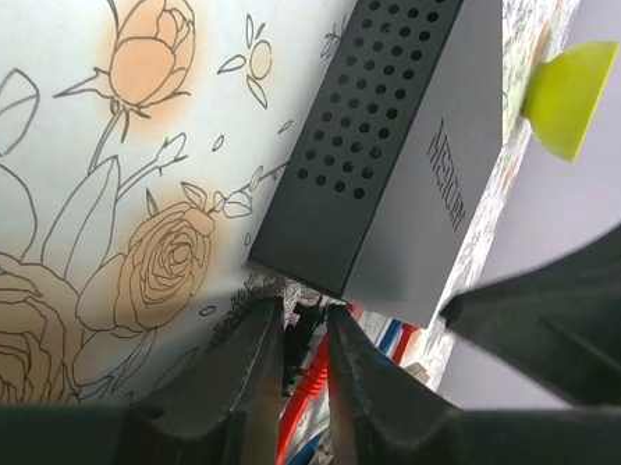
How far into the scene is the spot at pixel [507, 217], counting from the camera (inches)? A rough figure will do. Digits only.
30

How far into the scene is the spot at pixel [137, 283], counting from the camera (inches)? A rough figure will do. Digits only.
4

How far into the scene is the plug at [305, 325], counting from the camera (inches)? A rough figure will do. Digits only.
6

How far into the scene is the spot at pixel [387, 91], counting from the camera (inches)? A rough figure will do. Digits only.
5

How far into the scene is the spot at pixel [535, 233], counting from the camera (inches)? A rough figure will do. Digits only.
30

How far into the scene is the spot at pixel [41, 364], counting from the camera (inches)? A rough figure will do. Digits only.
3

